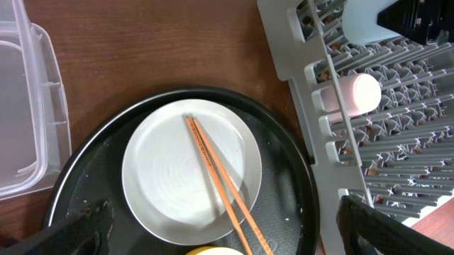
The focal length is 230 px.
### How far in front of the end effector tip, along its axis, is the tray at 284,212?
around 19.8 cm

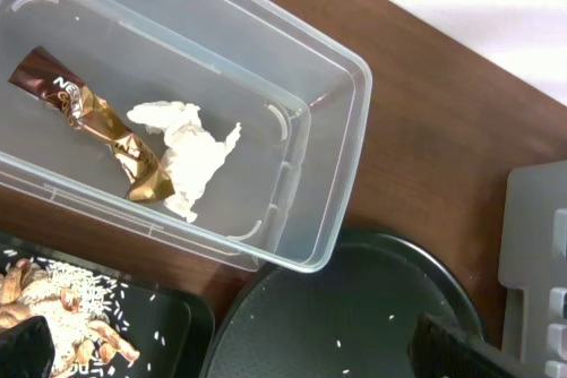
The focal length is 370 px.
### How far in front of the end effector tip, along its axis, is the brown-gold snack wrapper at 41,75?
around 21.8 cm

